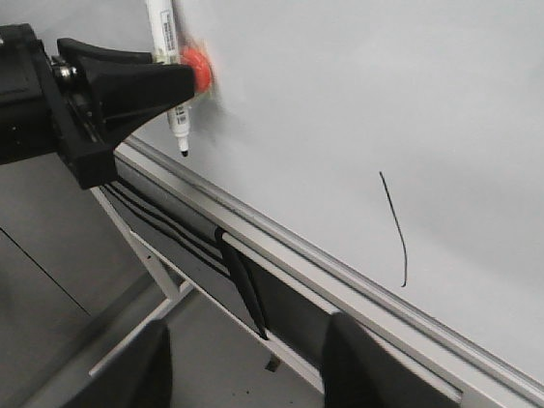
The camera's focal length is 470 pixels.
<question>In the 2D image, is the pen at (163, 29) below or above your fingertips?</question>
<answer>Above.</answer>
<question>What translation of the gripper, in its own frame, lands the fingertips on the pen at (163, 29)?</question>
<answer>Left: 4.9 cm, up: 7.8 cm, forward: 20.4 cm.</answer>
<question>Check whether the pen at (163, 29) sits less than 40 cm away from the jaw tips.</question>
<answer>Yes.</answer>
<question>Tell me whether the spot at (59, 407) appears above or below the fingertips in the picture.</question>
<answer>Below.</answer>
